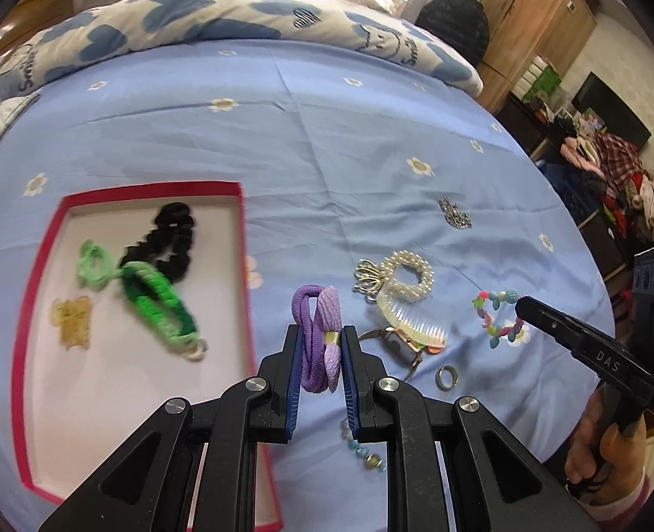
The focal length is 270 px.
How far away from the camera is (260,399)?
0.074 metres

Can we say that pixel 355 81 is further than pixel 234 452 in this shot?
Yes

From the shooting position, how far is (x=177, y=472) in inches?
1.73

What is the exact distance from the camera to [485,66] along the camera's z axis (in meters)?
1.441

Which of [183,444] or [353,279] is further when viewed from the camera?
[353,279]

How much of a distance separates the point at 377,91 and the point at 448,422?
0.668 metres

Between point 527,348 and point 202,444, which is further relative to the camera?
point 527,348

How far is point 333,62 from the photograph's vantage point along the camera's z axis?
578mm

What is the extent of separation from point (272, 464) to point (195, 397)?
2.85 inches

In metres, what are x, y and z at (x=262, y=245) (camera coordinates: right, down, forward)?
(-0.060, -0.019, 0.243)

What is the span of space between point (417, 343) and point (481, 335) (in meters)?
0.089

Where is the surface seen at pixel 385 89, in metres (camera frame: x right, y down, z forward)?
(0.151, -0.448, 0.562)

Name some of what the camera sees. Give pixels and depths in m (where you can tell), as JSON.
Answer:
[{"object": "pale bead strand", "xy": [363, 451]}, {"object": "comb", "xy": [415, 323], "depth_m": 0.236}, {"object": "black scrunchie", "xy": [172, 241], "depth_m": 0.201}, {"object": "pearl bracelet", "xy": [409, 275]}, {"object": "cloud-print quilt", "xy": [224, 29]}, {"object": "green braided band", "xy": [155, 301]}]

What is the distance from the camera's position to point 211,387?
0.164m

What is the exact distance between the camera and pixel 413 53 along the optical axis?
69.6cm

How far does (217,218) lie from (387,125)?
368mm

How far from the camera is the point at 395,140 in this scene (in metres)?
0.421

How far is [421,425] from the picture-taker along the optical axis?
6.1 centimetres
